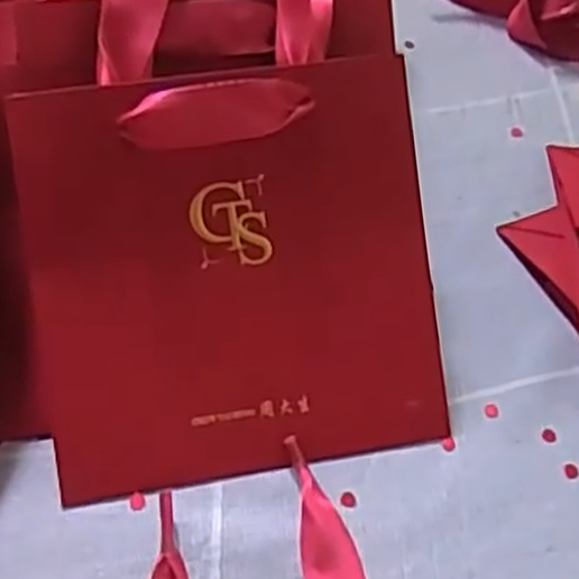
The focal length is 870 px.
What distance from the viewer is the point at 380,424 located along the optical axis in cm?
31.2

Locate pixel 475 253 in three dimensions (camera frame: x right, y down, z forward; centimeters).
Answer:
(7.9, -1.6, 37.3)

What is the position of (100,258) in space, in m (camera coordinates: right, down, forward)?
(-0.063, -0.010, 0.288)

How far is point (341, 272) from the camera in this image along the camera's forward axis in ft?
1.02

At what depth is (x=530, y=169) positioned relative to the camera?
40.5 centimetres

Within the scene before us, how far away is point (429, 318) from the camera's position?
0.32m

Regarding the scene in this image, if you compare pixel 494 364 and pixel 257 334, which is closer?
pixel 257 334

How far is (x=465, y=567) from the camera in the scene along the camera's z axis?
292 mm

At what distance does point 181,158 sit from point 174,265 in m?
0.04

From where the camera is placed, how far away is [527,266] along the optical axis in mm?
368

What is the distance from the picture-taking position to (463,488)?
309 millimetres

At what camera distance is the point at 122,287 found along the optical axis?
11.43 inches

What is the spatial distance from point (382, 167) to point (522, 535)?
5.33 inches

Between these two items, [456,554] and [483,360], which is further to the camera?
[483,360]

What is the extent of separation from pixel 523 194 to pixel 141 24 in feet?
0.63

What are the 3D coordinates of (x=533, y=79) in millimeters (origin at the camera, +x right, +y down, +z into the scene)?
(124, -107, 446)

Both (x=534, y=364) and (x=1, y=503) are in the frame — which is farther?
(x=534, y=364)

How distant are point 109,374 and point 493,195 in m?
0.20

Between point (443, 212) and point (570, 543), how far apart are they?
148 mm

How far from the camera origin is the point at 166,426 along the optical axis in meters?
0.30

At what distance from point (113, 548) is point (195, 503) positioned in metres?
0.03
